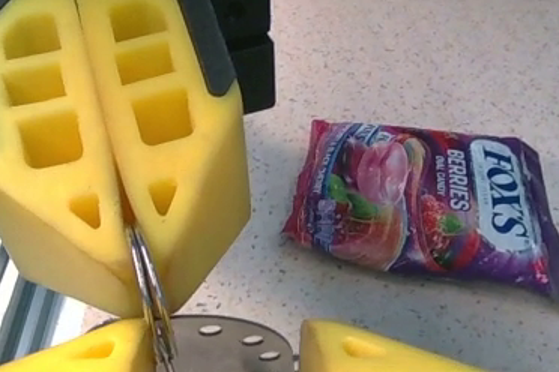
Along the camera's viewing axis, the snack packet at (398, 200) is 0.365 m out.
Measured end to end, the snack packet at (398, 200) is approximately 0.160 m.
